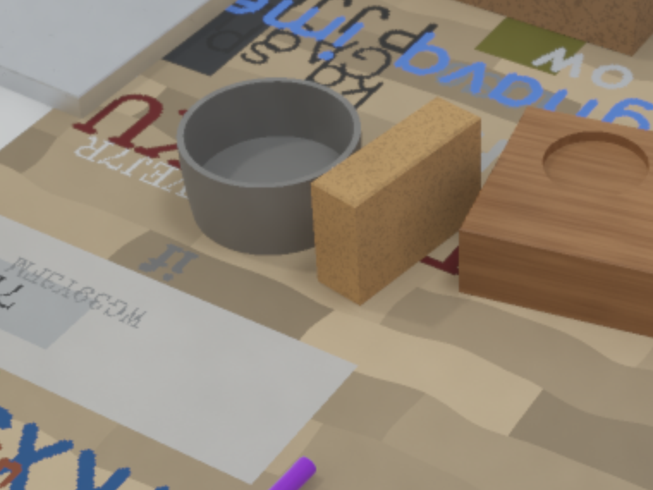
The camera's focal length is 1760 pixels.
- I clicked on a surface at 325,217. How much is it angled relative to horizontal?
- 90°.
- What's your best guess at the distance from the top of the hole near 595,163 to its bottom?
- 0.3 centimetres.
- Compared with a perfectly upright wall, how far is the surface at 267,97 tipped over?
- 1°.
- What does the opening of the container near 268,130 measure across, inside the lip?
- 4.7 centimetres.
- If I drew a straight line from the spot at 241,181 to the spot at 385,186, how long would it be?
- 6.4 centimetres.
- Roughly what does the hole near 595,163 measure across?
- 2.9 centimetres.
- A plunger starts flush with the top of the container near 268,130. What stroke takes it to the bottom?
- 1.9 centimetres.
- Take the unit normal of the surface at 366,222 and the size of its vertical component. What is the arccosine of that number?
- 90°.
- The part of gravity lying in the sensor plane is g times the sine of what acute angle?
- 50°.
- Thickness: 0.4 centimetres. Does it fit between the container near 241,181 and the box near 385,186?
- Yes.
